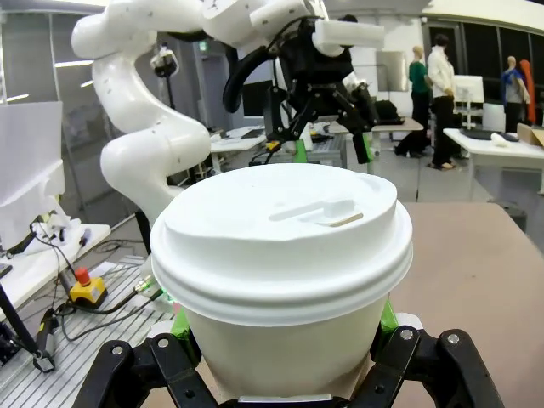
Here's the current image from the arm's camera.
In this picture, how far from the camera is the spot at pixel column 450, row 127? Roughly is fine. 3.5 m
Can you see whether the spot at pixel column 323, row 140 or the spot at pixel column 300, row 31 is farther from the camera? The spot at pixel column 323, row 140
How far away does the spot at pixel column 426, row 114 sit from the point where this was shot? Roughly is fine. 3.9 m
